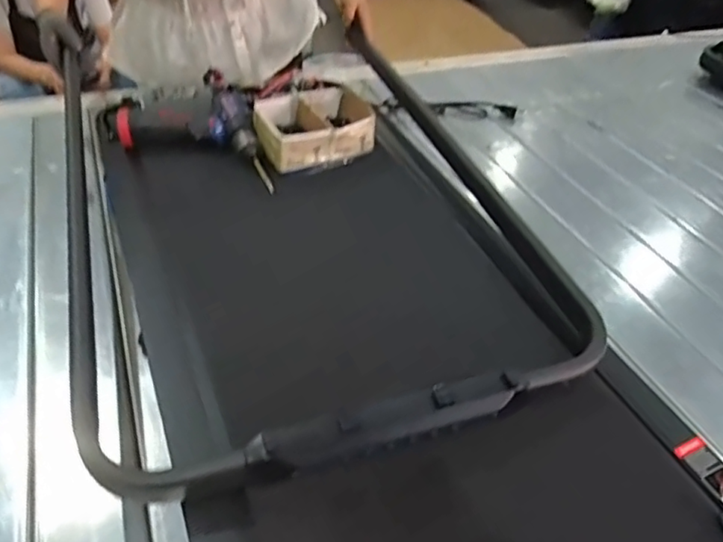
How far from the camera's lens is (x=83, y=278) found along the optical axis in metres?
0.633

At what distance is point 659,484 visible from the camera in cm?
54.5

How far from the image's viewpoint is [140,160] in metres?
0.868

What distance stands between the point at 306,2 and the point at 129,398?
1034 mm

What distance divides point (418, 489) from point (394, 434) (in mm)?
52

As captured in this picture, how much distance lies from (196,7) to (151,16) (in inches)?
4.43

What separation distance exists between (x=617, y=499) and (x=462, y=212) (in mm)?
451

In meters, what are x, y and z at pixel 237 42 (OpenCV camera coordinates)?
(-0.264, -0.488, 1.222)

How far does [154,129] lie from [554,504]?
76.9cm

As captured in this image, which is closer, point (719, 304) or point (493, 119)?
point (719, 304)

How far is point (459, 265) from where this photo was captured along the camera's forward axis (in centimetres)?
78.5

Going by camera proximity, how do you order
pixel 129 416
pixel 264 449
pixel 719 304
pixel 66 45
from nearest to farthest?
pixel 264 449 → pixel 129 416 → pixel 719 304 → pixel 66 45

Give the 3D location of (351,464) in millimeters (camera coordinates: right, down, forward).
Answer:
(-9, 176, 521)

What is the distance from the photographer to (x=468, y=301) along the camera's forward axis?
74.7cm

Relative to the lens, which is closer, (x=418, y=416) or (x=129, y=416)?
(x=418, y=416)

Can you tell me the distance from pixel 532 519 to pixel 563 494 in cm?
4.4

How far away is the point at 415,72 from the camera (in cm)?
148.6

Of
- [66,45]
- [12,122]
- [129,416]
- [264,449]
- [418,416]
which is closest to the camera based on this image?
[264,449]

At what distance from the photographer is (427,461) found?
0.529 metres

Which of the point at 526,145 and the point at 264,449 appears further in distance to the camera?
the point at 526,145

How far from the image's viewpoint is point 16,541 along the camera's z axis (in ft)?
1.736

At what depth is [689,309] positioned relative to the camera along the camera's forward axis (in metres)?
0.827

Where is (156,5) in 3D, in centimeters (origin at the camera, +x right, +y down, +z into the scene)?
(-41.9, -54.3, 117.1)
